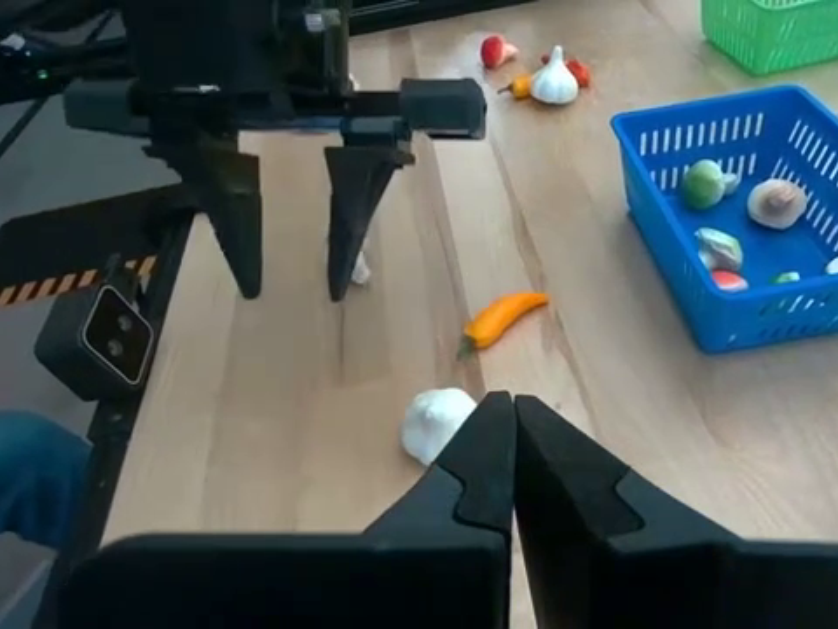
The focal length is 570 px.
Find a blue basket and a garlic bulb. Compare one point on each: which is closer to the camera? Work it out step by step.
Blue basket: pixel (769, 131), depth ~ 33.8 cm
Garlic bulb: pixel (552, 81), depth ~ 43.8 cm
Depths: 33.8 < 43.8
Closer to the camera: blue basket
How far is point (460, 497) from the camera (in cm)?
6.6
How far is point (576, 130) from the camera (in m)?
0.43
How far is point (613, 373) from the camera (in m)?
0.28
